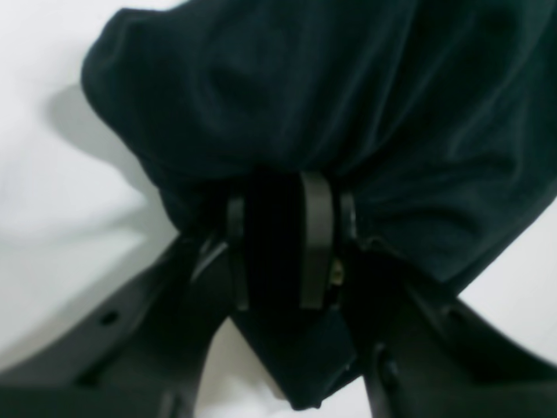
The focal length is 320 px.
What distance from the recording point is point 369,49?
10.1 centimetres

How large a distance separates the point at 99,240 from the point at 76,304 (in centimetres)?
2.2

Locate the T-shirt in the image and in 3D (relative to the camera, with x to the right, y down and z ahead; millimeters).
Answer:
[373, 104], at (32, -34, 104)

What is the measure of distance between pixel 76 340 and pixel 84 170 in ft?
0.23

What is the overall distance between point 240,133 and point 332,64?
0.04 m

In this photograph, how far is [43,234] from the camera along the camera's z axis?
0.336 feet

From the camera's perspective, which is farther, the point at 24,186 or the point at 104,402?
the point at 24,186

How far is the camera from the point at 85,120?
0.11 meters

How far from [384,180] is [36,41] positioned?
0.12 m

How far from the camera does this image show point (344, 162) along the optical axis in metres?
0.11

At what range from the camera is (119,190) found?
0.357 feet

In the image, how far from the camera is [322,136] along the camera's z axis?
0.10m

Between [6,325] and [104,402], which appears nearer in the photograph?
[104,402]

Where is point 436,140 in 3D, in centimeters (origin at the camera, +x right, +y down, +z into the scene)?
(5.6, -2.4, 11.0)

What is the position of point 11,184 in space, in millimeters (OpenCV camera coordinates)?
(-84, -8, 100)

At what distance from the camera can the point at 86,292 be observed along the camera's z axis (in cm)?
10.5

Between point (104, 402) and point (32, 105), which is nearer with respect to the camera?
point (104, 402)

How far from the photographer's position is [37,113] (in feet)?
0.34
